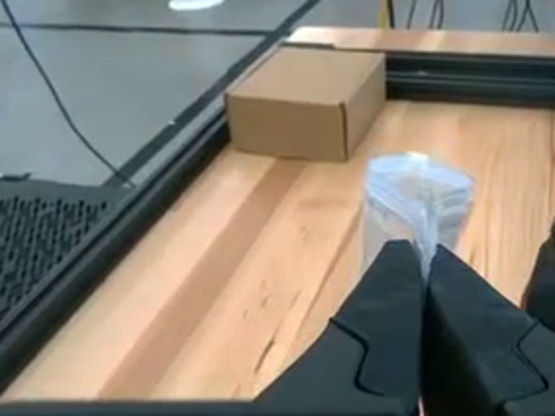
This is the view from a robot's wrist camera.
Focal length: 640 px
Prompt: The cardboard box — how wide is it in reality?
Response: 12.8 cm

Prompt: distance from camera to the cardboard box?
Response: 49.7 cm

